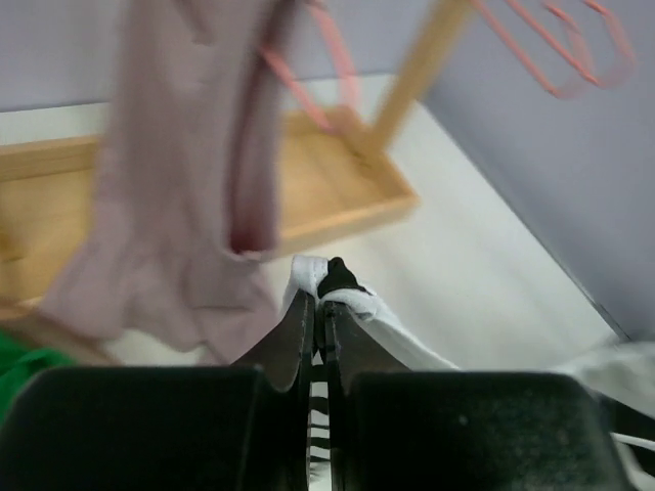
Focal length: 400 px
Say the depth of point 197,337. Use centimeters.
45.0 centimeters
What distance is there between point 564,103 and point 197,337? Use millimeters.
725 millimeters
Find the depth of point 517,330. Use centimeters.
62.0 centimeters
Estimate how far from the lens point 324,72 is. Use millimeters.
852 millimeters
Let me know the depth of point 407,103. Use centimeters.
56.4 centimeters
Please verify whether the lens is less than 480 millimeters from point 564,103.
no
